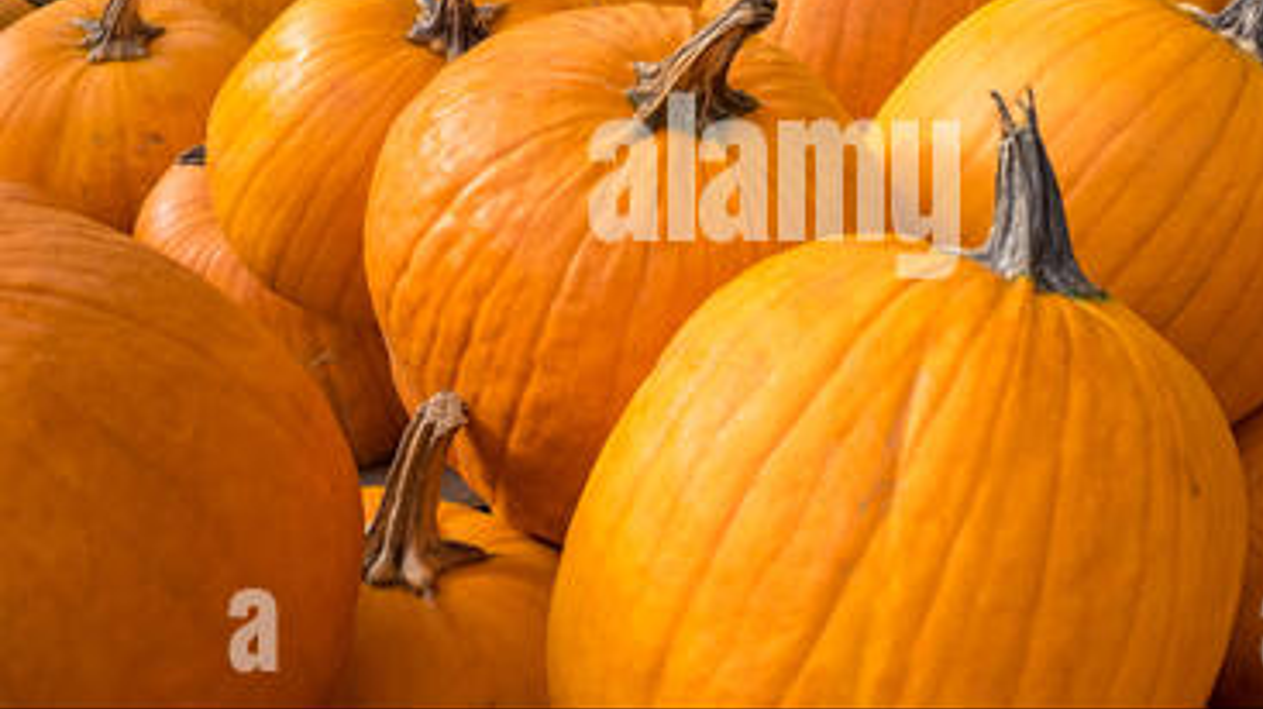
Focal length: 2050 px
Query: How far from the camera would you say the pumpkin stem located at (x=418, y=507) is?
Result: Roughly 1.067 m.
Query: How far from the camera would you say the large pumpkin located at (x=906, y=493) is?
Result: Roughly 0.875 m.
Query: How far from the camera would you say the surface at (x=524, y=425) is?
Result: Roughly 1.094 m.
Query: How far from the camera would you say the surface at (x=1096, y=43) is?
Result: Roughly 1.110 m.
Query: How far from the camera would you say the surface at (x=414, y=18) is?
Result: Roughly 1.339 m.
